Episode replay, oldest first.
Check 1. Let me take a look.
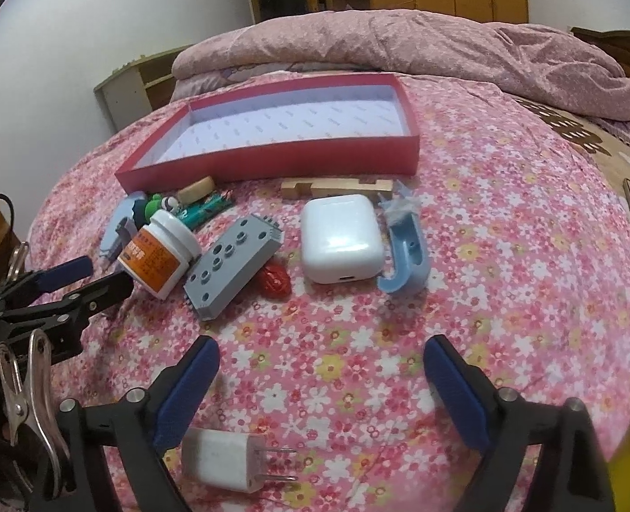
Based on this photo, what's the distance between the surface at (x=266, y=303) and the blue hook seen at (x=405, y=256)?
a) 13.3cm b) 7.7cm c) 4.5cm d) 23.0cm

b

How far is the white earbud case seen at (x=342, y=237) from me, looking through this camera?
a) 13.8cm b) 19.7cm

a

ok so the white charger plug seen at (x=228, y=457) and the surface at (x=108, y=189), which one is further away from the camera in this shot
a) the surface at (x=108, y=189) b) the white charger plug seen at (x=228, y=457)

a

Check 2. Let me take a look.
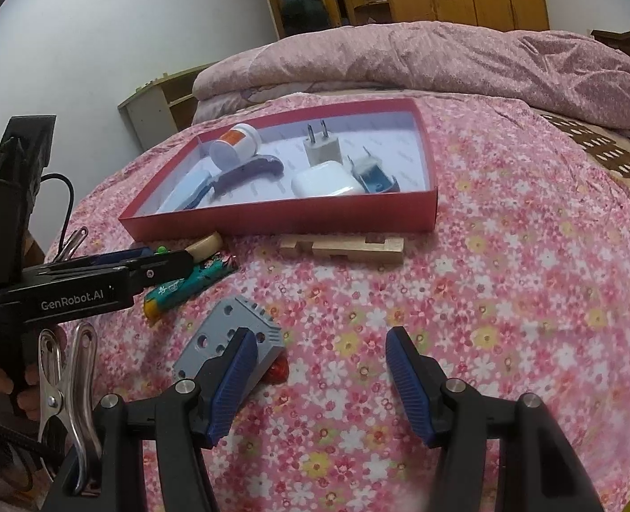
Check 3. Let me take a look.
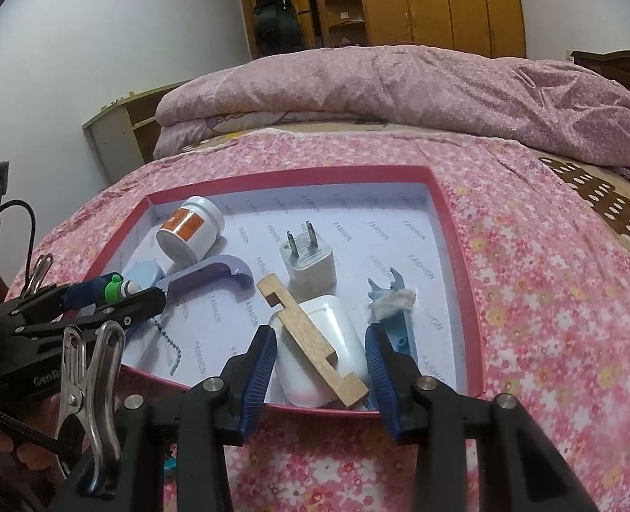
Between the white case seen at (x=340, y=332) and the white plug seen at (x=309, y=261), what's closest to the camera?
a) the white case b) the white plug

a

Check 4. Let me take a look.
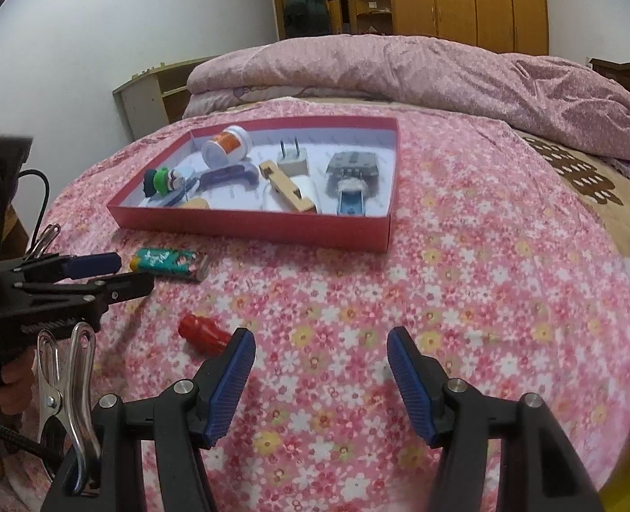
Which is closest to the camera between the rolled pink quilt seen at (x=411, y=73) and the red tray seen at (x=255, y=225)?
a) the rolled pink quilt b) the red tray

b

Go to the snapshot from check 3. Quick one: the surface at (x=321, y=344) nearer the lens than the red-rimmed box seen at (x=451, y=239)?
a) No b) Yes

b

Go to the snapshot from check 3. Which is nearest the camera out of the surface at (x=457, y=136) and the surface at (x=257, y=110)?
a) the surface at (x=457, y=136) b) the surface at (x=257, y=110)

a

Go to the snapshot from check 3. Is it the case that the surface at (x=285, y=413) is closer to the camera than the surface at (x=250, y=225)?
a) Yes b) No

a

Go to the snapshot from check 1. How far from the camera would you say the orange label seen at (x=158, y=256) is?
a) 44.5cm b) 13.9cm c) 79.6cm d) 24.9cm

b

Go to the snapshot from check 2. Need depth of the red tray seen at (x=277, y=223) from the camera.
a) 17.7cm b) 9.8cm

a

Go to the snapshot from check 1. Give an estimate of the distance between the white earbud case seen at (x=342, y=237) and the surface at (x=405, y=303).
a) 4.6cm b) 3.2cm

a

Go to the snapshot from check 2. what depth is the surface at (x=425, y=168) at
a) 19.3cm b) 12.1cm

a

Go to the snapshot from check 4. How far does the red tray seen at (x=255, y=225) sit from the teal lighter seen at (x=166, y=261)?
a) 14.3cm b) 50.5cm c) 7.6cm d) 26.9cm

c

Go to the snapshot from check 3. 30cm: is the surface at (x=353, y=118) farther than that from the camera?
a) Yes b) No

a

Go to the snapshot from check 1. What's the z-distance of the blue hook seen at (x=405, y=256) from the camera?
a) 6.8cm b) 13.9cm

b

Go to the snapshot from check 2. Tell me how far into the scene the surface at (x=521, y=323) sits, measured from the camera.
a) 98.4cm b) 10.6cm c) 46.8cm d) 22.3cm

b

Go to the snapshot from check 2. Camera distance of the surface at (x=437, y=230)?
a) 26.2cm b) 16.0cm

b

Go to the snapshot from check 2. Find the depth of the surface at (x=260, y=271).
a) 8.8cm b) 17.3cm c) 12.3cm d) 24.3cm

b

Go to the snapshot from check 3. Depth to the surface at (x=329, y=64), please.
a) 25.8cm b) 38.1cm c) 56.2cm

c

